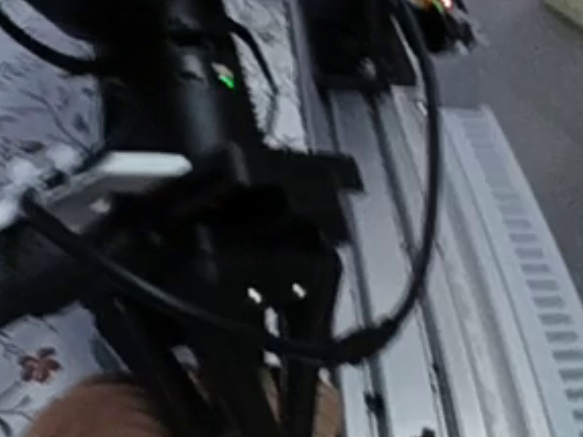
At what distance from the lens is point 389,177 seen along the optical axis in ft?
1.273

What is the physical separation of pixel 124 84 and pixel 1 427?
0.461 ft

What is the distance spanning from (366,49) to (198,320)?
33.2 cm

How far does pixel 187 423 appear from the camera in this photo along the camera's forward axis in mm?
222

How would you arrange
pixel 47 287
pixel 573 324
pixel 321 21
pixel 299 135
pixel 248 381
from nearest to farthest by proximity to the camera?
1. pixel 47 287
2. pixel 248 381
3. pixel 573 324
4. pixel 299 135
5. pixel 321 21

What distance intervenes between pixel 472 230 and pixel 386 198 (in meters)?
0.049

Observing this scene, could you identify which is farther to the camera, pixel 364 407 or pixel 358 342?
pixel 364 407

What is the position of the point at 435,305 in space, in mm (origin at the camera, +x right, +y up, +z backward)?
(68, -41, -320)

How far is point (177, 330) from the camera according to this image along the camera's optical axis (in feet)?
0.754

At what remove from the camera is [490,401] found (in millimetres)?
280

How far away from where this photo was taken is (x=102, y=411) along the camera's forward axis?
0.238m

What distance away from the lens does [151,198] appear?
0.695 ft

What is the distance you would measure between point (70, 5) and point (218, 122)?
6.3 centimetres

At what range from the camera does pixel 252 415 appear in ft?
0.675

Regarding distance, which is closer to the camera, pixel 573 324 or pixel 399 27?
pixel 573 324

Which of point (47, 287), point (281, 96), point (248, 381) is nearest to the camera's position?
point (47, 287)

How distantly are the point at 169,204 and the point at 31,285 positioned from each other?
0.186 ft

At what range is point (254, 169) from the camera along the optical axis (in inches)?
7.70

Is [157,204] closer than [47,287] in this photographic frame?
No

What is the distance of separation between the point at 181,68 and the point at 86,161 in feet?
0.199

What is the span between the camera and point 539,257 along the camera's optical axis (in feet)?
1.147

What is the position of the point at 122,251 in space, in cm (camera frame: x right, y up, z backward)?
(-5.4, -1.1, -21.9)

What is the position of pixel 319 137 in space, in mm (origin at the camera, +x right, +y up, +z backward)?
(17, 48, -411)
